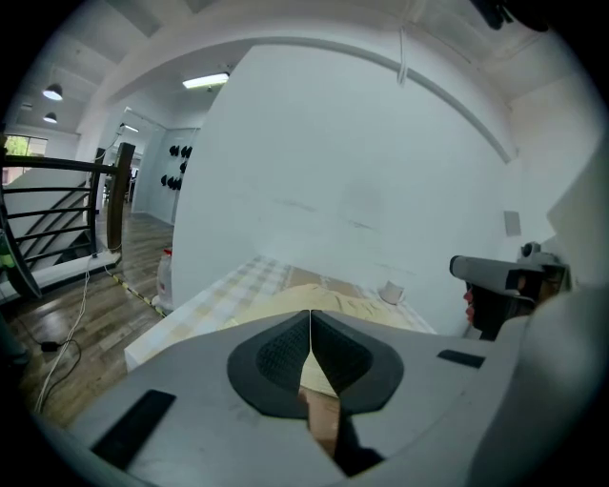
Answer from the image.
The surface at (324, 255) and the surface at (247, 273) differ in depth, and the closer of them is the surface at (247, 273).
Measured from the camera, the surface at (375, 131) is 554 mm away.
The estimated depth of the surface at (364, 336) from the camera is 66 mm.
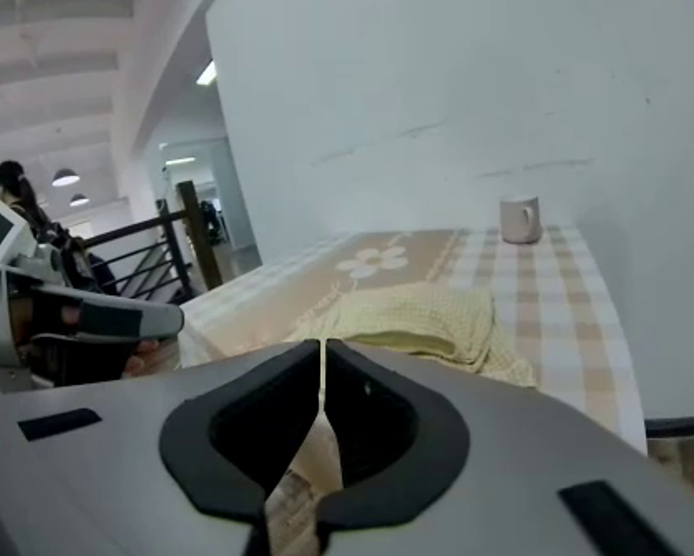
The surface at (223, 238) and the surface at (386, 314) differ in depth, and the closer of them is the surface at (386, 314).
Measured from the camera, the surface at (133, 229) is 1638 mm away.
The estimated depth of the surface at (495, 324) from the camera is 302 mm.
